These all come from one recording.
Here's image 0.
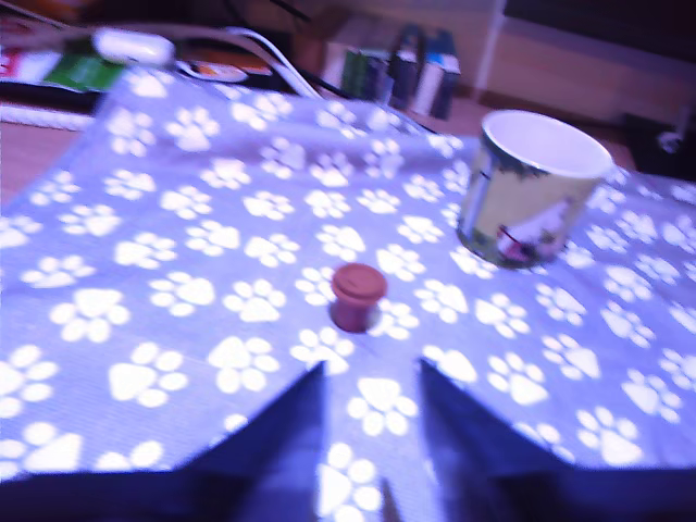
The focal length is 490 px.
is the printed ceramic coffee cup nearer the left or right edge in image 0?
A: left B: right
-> B
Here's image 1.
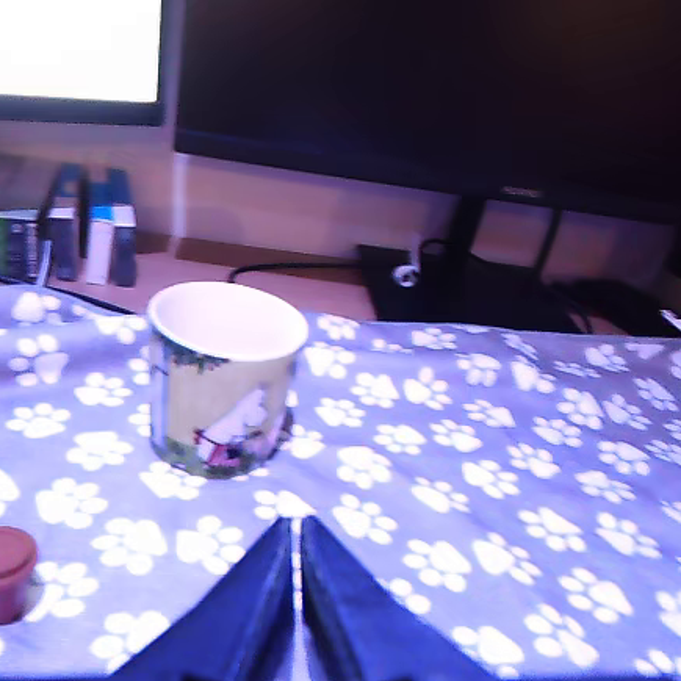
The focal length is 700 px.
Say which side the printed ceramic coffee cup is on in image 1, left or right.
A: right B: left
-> B
